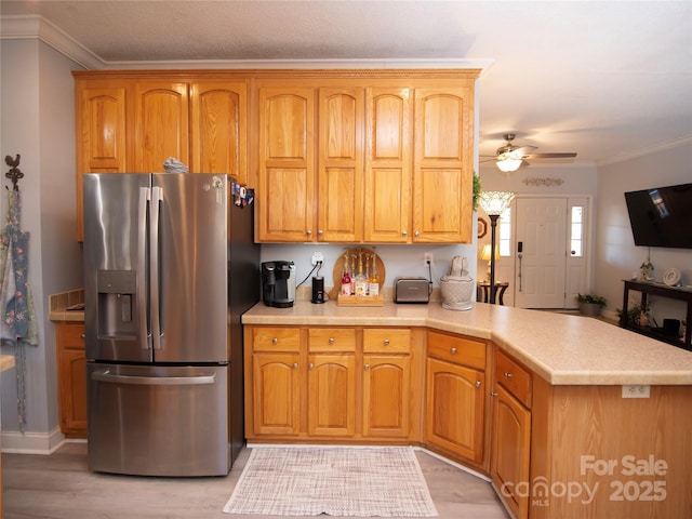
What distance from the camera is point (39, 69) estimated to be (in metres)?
2.38

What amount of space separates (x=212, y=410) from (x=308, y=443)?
0.70 metres

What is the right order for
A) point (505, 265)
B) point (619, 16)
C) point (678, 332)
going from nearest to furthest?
1. point (619, 16)
2. point (678, 332)
3. point (505, 265)

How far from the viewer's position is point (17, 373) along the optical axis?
2426mm

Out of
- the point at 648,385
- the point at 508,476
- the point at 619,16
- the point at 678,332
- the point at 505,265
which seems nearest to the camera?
the point at 648,385

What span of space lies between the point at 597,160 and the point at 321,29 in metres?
5.87

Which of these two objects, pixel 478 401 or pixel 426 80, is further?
pixel 426 80

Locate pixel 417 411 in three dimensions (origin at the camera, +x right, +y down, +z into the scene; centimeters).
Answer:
(46, 96, 242)

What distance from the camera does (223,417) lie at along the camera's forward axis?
216cm

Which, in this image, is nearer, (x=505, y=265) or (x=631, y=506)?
(x=631, y=506)

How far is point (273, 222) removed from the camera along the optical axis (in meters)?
2.66

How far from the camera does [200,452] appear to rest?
2.15 metres

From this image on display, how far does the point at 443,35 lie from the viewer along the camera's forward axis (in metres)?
2.44

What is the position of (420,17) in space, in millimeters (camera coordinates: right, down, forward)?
(436, -1424, 2252)

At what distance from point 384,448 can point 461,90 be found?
2.42 m

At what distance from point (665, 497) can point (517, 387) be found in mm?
658

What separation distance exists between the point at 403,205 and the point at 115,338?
193 centimetres

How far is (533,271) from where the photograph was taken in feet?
22.0

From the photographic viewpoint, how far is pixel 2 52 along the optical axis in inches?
92.6

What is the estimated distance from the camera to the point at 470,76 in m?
2.58

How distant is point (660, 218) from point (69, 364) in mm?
6642

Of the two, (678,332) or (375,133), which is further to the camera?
(678,332)

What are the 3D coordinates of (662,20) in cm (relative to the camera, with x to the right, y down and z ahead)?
(187, -142, 227)
